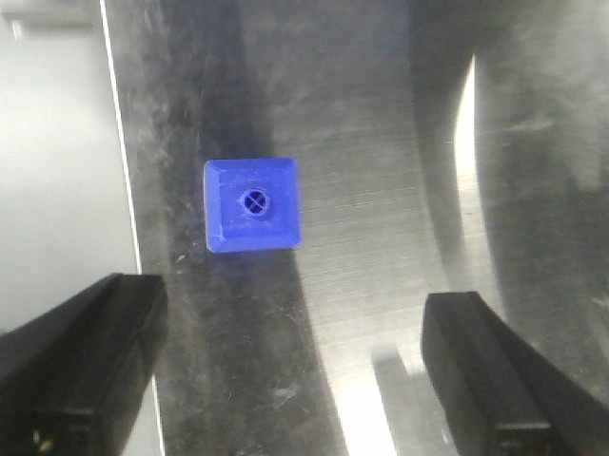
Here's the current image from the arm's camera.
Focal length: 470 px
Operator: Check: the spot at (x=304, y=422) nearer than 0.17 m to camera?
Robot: No
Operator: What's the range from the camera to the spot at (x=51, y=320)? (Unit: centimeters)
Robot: Approximately 8.8 cm
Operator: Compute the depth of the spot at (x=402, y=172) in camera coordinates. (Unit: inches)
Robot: Approximately 12.4 in
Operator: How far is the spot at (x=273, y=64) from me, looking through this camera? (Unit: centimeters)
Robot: Approximately 30.2 cm
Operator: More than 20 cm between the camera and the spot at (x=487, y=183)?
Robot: Yes
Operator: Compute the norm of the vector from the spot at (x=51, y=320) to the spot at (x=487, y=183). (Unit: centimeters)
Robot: Approximately 30.1 cm
